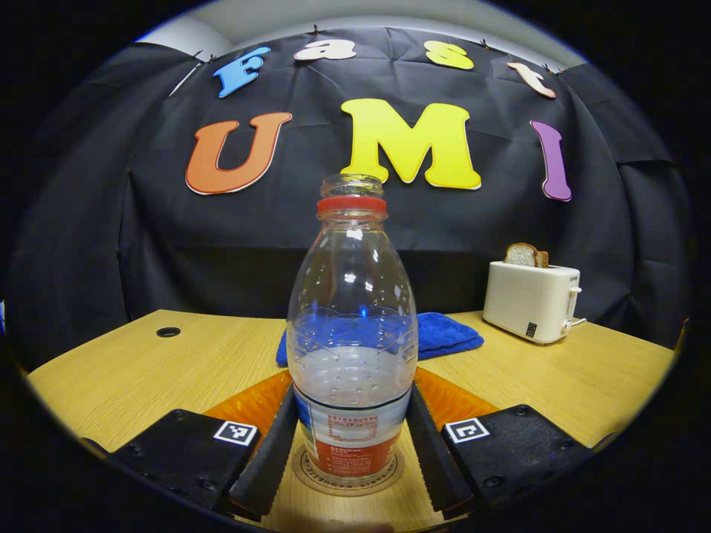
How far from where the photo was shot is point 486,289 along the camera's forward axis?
48.5cm

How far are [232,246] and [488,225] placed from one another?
59.4 centimetres

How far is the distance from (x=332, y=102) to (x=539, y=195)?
2.069 feet

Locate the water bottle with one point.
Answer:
(352, 348)

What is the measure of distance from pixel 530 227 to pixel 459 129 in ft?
1.15

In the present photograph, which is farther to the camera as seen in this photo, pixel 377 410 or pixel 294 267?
pixel 294 267

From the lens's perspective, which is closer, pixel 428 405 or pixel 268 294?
pixel 428 405

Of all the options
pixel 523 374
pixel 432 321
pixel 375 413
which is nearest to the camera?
pixel 375 413

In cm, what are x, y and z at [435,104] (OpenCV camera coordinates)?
(21.3, -49.4, 46.7)

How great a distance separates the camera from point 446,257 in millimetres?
496

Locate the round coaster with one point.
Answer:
[347, 485]

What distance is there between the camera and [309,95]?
46.9 centimetres

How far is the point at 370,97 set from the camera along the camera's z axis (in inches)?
18.15

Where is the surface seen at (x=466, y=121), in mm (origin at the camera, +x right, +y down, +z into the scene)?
(301, -452, 478)

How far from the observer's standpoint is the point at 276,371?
28.4 cm

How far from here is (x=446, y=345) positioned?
32.7 centimetres

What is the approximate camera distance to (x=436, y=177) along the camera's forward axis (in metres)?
0.48

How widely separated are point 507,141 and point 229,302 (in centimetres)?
89.7

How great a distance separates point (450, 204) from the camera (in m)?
0.49
